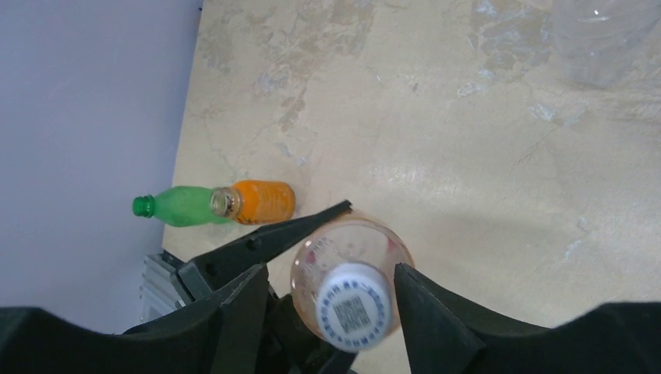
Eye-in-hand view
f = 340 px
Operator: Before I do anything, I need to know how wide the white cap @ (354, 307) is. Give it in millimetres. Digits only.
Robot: 28
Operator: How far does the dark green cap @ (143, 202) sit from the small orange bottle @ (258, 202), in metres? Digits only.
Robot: 0.158
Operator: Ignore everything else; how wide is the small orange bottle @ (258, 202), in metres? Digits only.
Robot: 0.058
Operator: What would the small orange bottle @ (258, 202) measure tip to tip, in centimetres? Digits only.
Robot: 11.9
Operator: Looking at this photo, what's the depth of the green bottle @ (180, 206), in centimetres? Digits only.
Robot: 48.4
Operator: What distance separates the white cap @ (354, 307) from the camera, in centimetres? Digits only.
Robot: 12.5
